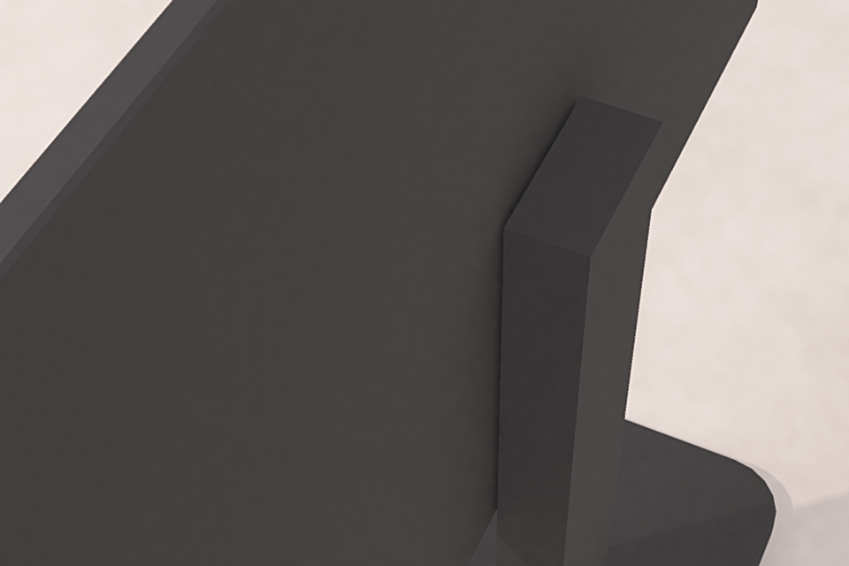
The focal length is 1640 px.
Operator: farther from camera: point (614,156) or point (472,148)?
Robot: point (614,156)
Operator: What's the camera's distance to point (609,519) in mm? Digits only.
Robot: 626
Operator: Estimate the depth separation of point (687,120) relative to point (332,170). Answer in mm. Digits only.
Robot: 336
Operator: Would point (570,6) be more than 620 mm from the camera in this shot?
Robot: No
Operator: How far away from the viewer does point (88,22) sit in mm? Digits only.
Robot: 912
